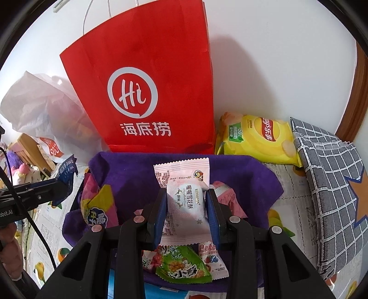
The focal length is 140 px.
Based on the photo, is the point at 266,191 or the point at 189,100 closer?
the point at 189,100

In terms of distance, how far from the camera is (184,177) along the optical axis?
119mm

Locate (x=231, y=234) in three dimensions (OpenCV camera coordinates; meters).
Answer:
(0.026, 0.045, 0.069)

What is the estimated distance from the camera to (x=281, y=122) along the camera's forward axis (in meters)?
0.26

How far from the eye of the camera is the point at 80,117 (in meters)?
0.24

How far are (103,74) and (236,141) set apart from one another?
0.795 feet

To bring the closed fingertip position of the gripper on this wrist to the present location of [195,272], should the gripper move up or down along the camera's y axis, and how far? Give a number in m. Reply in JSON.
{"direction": "down", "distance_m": 0.100}

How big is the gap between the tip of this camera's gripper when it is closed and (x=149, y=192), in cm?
13.5

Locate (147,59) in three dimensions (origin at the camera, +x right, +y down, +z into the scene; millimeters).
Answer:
(-46, -113, 132)

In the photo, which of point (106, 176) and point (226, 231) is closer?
point (226, 231)

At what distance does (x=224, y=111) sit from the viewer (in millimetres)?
309

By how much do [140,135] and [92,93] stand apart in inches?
4.49

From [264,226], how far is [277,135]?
0.18m

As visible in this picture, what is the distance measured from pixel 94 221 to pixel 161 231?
5.99 inches

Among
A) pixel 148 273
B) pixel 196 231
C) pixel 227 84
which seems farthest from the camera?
pixel 227 84

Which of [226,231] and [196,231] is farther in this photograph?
[196,231]

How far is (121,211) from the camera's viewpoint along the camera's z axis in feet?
0.73

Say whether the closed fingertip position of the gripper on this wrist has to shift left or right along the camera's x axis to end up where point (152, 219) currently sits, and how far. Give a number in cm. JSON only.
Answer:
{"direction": "left", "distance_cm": 2.2}

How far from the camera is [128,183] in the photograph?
10.21 inches

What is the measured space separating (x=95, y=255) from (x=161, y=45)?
0.18 m

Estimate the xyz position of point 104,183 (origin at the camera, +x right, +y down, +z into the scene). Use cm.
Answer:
(-17.8, 5.8, 26.5)

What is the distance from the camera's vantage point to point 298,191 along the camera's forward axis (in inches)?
7.82

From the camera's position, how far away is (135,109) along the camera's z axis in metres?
0.19

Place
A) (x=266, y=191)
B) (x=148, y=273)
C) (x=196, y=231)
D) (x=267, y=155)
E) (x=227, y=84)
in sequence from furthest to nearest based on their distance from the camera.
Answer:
(x=227, y=84)
(x=267, y=155)
(x=266, y=191)
(x=148, y=273)
(x=196, y=231)

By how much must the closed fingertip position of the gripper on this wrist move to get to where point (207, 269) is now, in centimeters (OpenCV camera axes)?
(2.5, 10.4, 0.4)

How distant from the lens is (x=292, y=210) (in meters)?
0.18

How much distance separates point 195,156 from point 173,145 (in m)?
0.04
